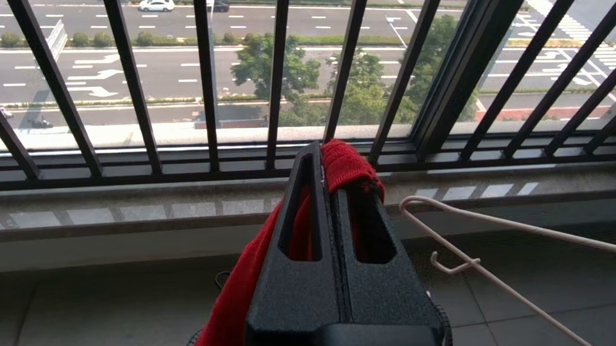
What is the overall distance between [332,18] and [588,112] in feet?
2.385

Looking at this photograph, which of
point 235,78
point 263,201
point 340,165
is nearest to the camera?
point 340,165

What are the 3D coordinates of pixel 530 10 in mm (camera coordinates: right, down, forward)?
(438, -321, 724)

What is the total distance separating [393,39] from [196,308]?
820mm

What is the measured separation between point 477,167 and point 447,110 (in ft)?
0.991

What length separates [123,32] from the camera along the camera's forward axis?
573 mm

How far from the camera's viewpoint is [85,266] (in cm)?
91.3

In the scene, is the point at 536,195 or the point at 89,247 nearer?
the point at 89,247

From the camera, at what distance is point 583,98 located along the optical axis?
37.05 inches

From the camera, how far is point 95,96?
68.7 cm

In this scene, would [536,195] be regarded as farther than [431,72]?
Yes

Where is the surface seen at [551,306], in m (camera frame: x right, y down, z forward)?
(0.721, 0.398, 1.103)

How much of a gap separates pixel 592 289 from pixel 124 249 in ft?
4.505

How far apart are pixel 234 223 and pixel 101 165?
1.084ft

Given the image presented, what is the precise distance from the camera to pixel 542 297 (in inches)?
44.03

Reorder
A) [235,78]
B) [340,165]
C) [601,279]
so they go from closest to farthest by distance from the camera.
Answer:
[340,165] < [235,78] < [601,279]

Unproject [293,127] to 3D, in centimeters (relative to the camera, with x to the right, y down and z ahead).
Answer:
(-3.6, -10.6, 83.9)

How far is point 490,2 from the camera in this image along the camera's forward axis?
68.0cm

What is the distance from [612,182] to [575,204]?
0.374 ft

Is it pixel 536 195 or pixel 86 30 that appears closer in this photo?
pixel 86 30

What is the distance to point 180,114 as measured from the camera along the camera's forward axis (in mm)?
754

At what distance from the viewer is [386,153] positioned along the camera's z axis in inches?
38.19

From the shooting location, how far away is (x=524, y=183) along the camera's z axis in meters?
1.049
